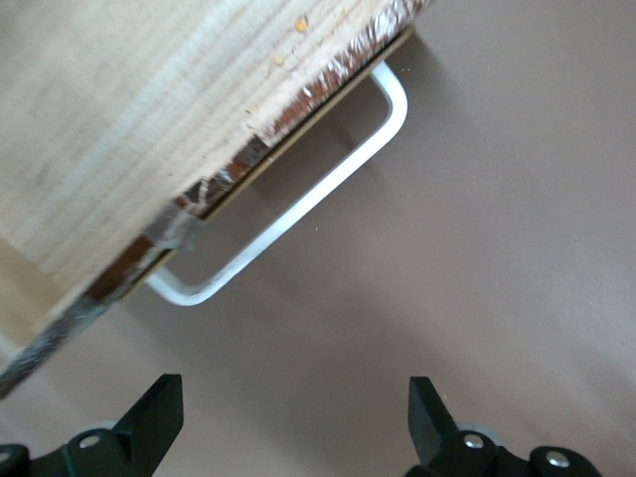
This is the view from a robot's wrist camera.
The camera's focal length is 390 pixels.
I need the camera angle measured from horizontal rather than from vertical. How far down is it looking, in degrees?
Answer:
76
